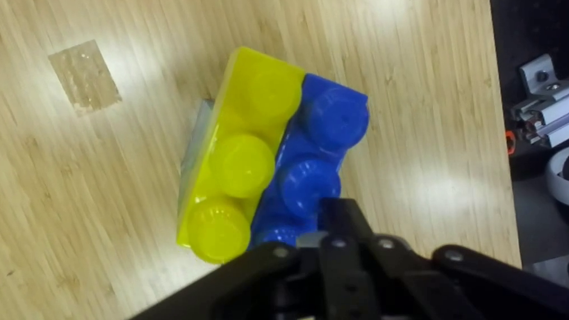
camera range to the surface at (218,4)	13.0 inches.
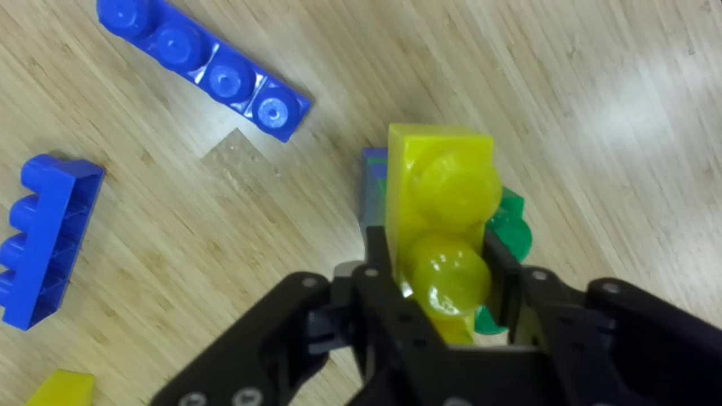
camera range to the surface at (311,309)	4.3 inches.
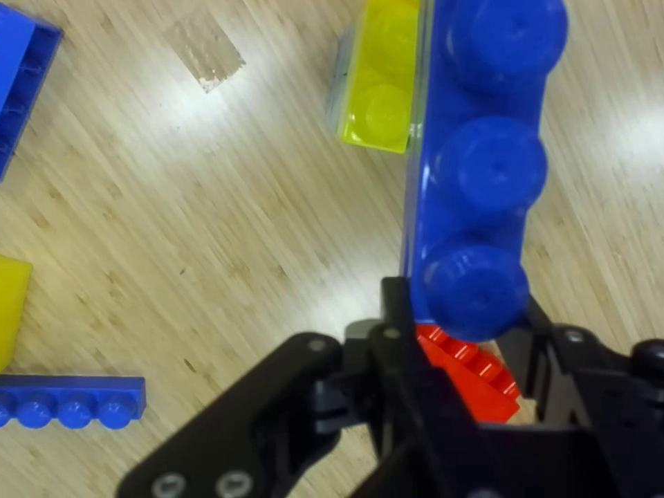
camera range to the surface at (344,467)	20.2 inches.
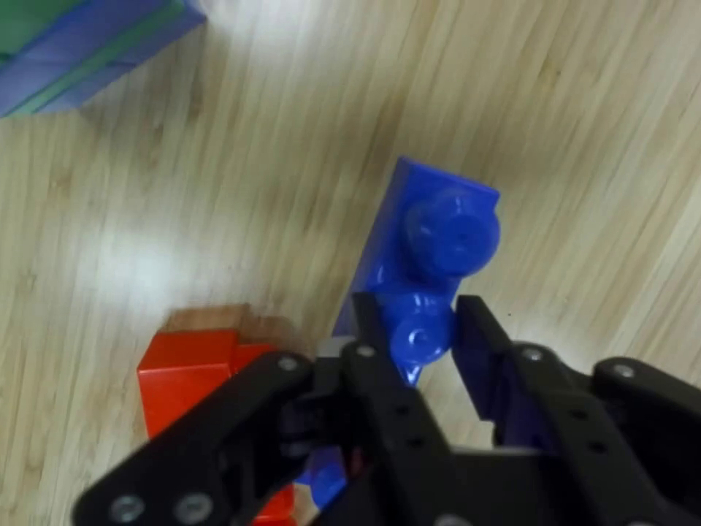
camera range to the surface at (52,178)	8.5 inches.
